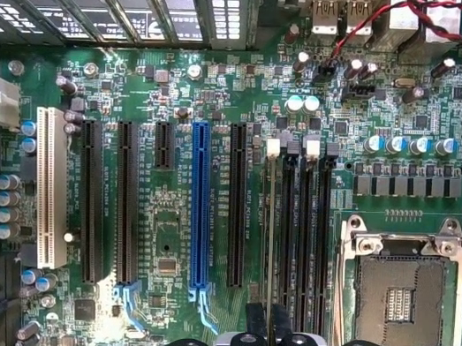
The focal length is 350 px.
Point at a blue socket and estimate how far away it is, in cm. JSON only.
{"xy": [200, 203], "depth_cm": 19.1}
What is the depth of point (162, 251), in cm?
19.7
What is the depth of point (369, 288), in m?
0.20
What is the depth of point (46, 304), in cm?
19.5
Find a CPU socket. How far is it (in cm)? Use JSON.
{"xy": [402, 301], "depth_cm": 19.9}
